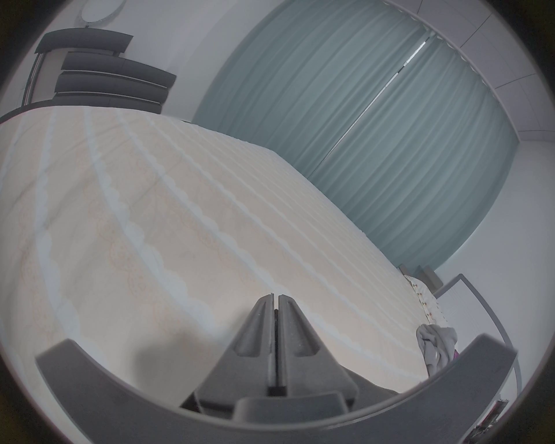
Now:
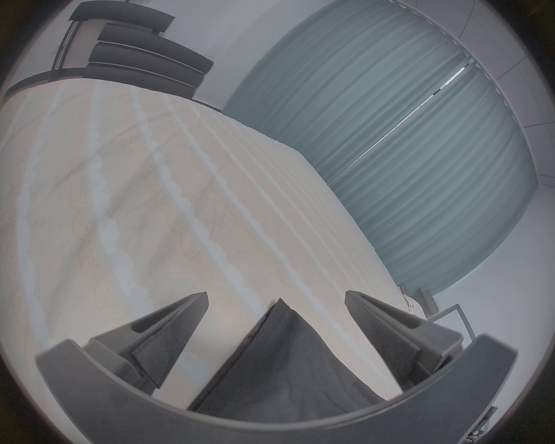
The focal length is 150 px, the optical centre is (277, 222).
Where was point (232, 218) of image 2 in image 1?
[177, 217]
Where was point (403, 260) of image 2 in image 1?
[397, 241]
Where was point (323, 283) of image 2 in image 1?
[306, 279]
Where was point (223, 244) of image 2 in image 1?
[161, 248]
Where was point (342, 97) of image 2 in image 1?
[308, 89]
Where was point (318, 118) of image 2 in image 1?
[288, 114]
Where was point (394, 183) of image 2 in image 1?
[375, 166]
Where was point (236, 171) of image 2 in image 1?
[190, 170]
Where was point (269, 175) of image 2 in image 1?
[233, 171]
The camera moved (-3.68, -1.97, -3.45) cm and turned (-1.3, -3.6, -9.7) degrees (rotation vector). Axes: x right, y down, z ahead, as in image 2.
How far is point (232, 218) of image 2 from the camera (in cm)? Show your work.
In image 1: (177, 217)
Lens distortion: too large to triangulate
Depth by eye ≈ 17.6 cm
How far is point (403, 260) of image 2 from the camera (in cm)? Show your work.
In image 1: (397, 241)
Lens distortion: too large to triangulate
Depth by eye ≈ 115.4 cm
